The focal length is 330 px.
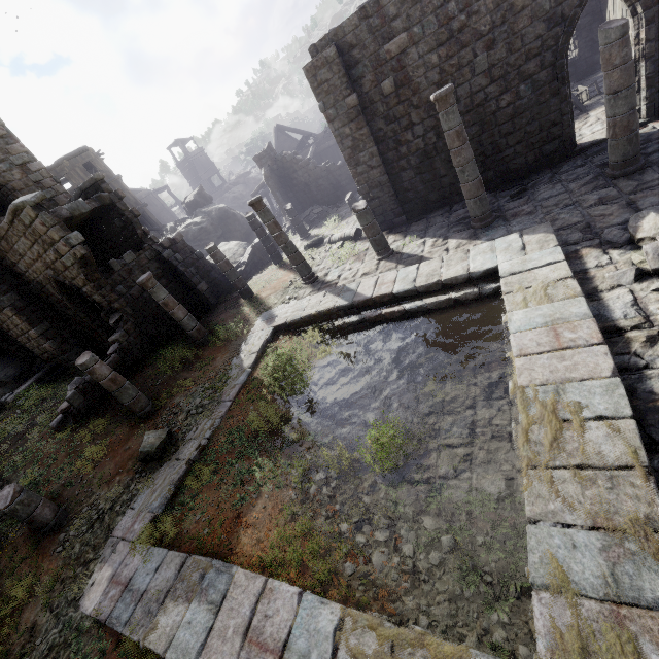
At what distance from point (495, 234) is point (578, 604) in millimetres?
8757

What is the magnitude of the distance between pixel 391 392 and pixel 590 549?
4.19m

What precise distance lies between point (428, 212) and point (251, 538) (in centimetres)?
1270

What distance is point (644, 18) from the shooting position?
28.2 feet

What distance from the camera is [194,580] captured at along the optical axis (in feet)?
17.9

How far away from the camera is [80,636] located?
5.93 meters

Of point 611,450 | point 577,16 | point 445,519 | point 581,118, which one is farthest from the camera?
point 581,118

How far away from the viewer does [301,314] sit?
447 inches

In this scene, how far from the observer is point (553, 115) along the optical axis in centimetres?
1045

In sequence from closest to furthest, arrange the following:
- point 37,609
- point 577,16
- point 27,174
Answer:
point 37,609 → point 577,16 → point 27,174

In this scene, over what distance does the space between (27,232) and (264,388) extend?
34.5 ft

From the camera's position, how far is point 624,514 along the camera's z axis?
11.2 feet

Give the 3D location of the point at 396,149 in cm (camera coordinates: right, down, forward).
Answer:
(253, -673, 1234)

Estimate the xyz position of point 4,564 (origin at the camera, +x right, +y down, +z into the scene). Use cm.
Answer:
(-794, 575, 805)

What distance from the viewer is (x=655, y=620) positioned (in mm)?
2867

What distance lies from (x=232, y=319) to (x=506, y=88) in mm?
12655

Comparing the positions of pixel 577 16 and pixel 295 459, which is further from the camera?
pixel 577 16

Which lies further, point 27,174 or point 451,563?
point 27,174

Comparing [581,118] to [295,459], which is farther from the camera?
[581,118]

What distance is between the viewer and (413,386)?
7090mm

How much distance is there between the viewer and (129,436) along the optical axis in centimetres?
1017

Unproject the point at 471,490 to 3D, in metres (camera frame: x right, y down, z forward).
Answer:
(2.10, 2.40, 4.90)

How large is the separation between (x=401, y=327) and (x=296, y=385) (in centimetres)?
335
